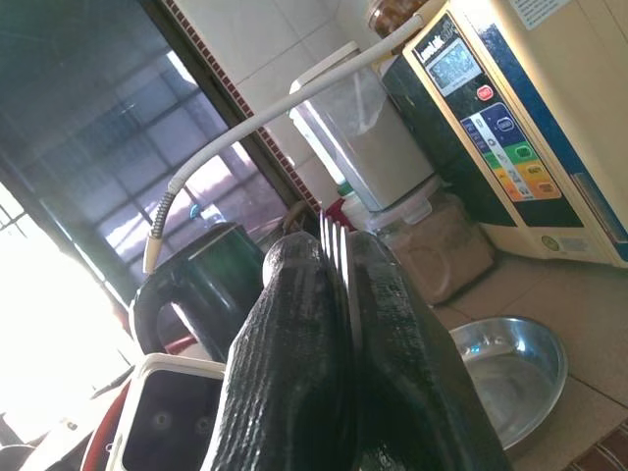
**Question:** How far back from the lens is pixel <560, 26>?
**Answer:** approx. 11.4 inches

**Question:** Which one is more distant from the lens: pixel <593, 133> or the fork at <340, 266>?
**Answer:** pixel <593, 133>

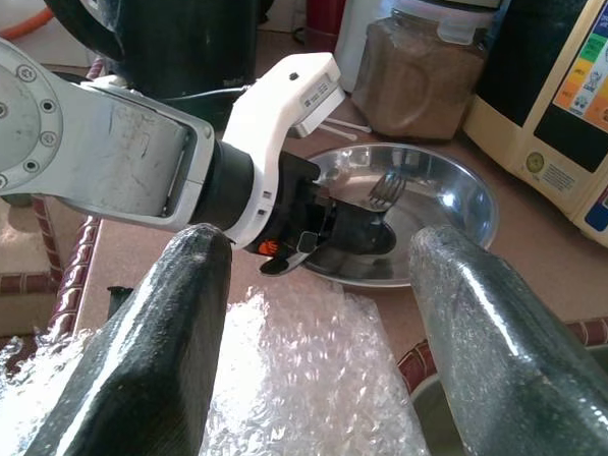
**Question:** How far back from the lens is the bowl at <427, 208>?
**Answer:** approx. 13.4 inches

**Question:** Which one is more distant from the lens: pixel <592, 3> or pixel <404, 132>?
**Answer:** pixel <404, 132>

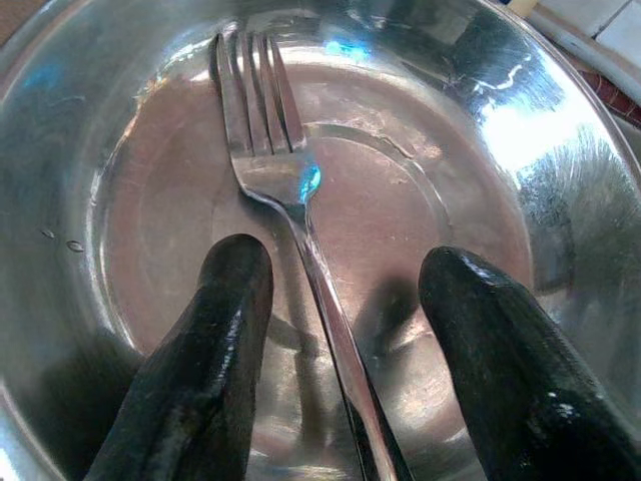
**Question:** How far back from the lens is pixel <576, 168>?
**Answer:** approx. 5.7 inches

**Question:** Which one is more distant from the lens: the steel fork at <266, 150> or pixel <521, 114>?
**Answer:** pixel <521, 114>

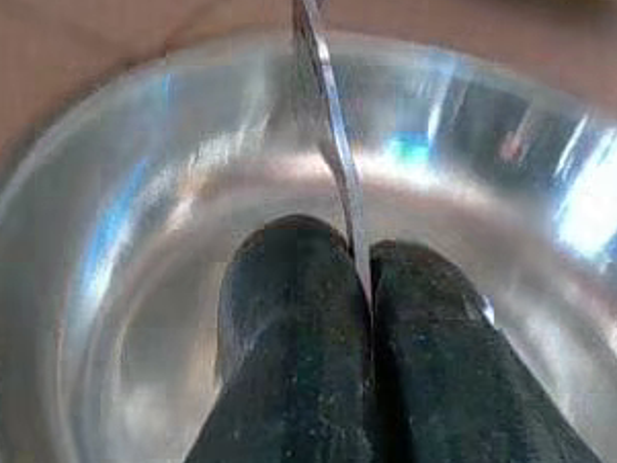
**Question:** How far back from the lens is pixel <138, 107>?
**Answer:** approx. 6.9 inches

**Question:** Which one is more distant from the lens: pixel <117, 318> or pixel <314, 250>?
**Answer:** pixel <117, 318>

